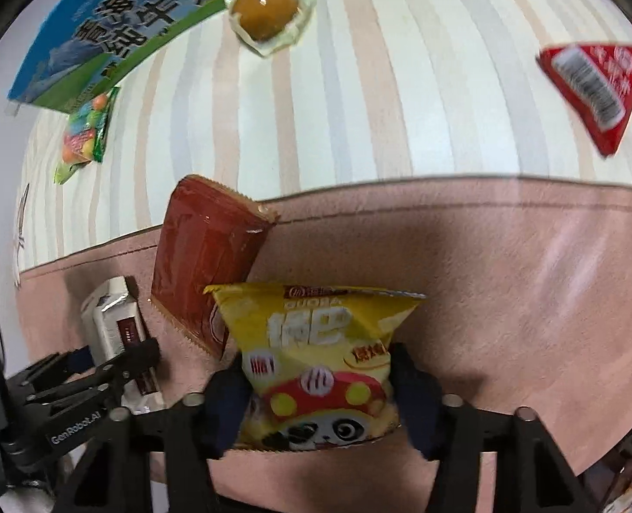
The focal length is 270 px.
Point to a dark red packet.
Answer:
(206, 261)

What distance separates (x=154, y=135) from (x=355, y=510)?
0.30 metres

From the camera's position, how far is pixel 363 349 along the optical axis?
9.3cm

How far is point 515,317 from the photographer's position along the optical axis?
0.320ft

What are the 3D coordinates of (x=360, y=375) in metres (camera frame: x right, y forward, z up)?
(0.016, 0.090, -0.043)

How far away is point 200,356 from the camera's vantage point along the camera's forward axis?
0.507ft

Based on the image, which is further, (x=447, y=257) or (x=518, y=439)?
(x=447, y=257)

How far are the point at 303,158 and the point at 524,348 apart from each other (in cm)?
14.1

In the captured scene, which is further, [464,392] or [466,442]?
[464,392]

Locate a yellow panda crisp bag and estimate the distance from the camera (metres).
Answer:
(319, 366), 0.091 metres

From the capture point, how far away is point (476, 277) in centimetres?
10.3

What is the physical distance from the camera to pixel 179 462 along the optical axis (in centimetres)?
4.6

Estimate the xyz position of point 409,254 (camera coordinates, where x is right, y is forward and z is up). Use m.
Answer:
(0.040, 0.111, 0.001)

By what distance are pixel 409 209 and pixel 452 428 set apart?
0.283 feet

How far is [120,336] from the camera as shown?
0.16m

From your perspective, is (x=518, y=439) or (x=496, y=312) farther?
(x=496, y=312)

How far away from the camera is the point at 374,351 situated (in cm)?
9.3

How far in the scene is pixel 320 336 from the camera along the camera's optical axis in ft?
0.31
